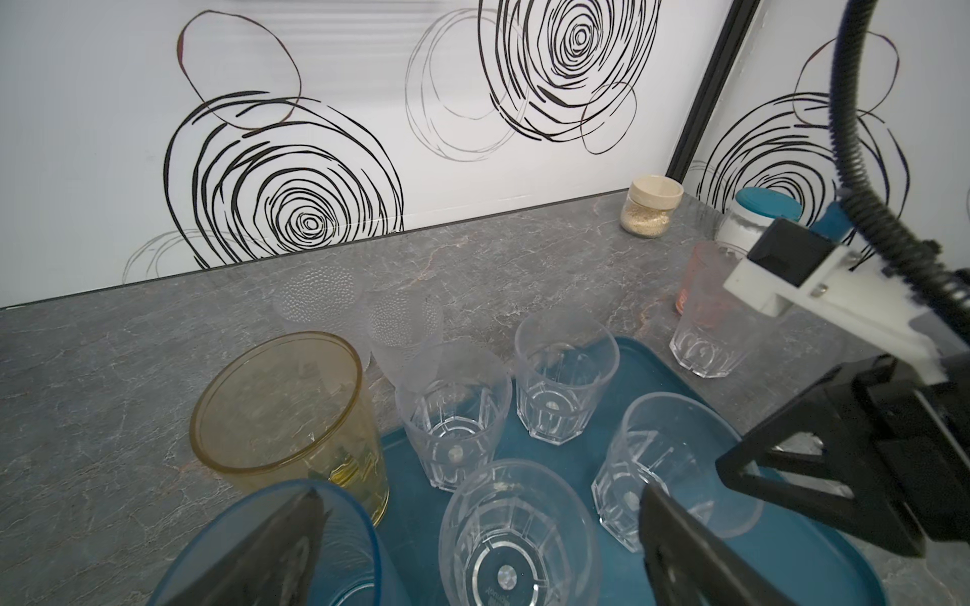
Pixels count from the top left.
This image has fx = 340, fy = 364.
Q1. From the fingertips, how would one move along the gripper's axes to arrive at the tray seen at x=803, y=556?
A1. The move is 0.246 metres to the right, 0.185 metres down and 0.086 metres forward.

Q2. Where is the amber tumbler seen at x=257, y=405 left-right relative to the gripper fingers, and how far?
A2. My estimate is 0.133 metres to the left.

Q3. How far forward is the amber tumbler seen at x=257, y=405, measured from the fingertips along where the gripper points?
A3. Around 0.099 metres forward.

